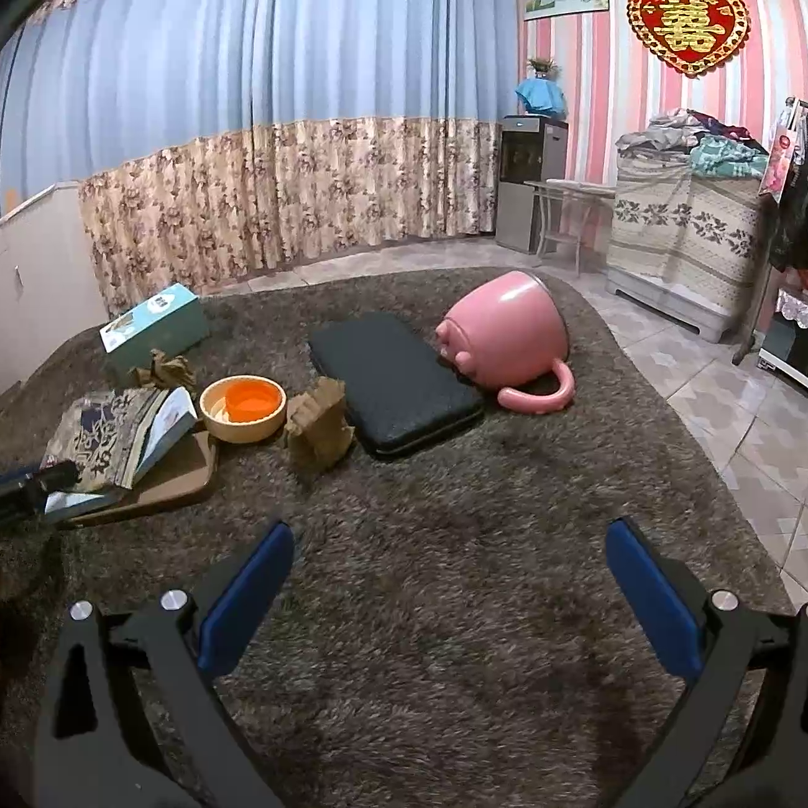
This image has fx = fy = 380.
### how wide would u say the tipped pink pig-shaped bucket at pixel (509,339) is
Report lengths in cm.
Somewhere near 7.5cm.

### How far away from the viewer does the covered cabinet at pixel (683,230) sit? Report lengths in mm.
1425mm, roughly.

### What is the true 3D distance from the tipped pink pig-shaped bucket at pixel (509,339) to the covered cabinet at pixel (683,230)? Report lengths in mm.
approx 1793mm

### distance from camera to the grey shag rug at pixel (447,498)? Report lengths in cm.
19.7cm from the camera.

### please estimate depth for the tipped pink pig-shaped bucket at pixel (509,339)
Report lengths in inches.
The camera is 9.5in from the tipped pink pig-shaped bucket at pixel (509,339).

